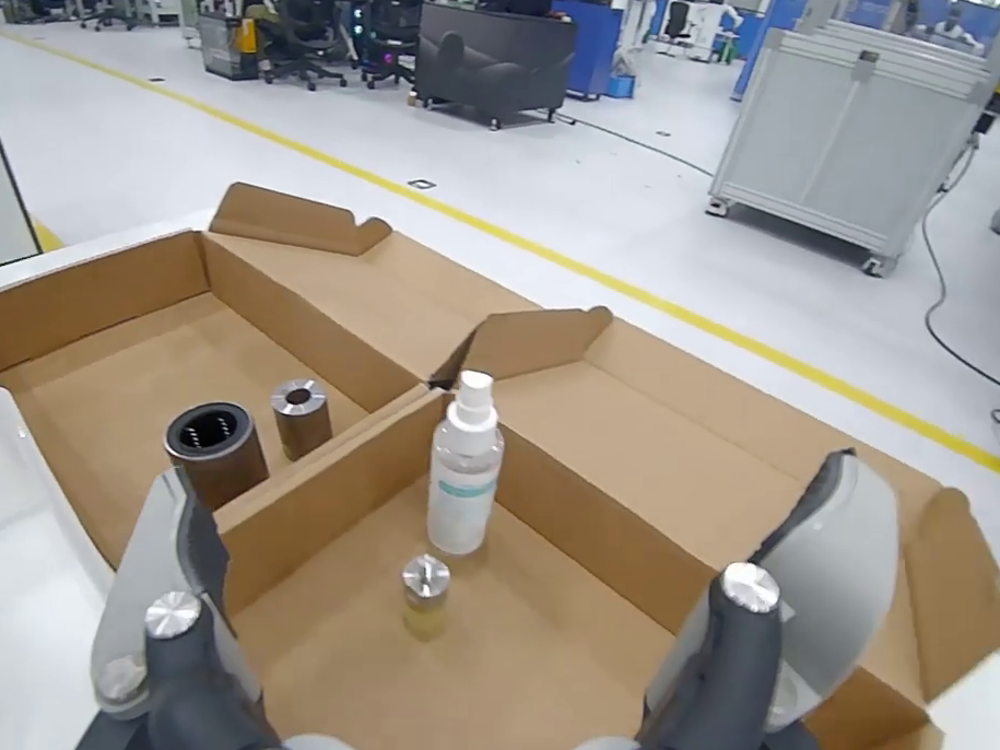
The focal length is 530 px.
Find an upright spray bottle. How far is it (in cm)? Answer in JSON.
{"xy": [462, 475], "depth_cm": 28.9}
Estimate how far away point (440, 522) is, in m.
0.33
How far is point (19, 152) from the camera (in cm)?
233.0
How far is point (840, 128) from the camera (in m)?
2.29
